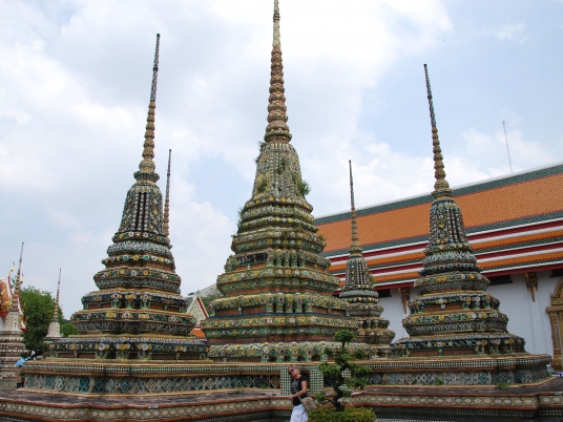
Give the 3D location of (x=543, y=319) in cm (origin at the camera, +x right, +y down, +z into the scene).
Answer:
(974, 404, 1828)

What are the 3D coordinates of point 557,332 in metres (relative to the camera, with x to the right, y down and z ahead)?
(9.93, 4.37, 17.72)

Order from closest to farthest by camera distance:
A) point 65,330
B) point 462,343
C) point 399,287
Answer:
point 462,343, point 399,287, point 65,330

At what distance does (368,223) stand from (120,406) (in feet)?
73.8

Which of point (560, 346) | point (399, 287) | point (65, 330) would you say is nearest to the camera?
point (560, 346)

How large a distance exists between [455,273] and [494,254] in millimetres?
11268

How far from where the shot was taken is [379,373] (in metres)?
8.58

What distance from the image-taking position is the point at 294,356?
327 inches

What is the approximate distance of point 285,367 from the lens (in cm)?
775

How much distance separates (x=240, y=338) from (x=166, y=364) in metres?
2.25

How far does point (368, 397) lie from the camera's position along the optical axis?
25.7ft

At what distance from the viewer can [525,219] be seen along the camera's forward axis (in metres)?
20.1

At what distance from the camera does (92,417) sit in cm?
544

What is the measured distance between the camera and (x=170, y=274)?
8.31m

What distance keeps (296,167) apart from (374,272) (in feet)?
40.5

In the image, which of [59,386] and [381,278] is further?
[381,278]

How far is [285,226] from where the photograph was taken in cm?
1006

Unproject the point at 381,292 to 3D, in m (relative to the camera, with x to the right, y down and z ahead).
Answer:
(4.67, 3.79, 22.94)

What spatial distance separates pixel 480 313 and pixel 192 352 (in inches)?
196

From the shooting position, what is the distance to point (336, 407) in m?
6.08

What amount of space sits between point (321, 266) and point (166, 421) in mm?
5449

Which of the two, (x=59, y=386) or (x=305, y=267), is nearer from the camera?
(x=59, y=386)

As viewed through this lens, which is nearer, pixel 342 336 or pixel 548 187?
pixel 342 336
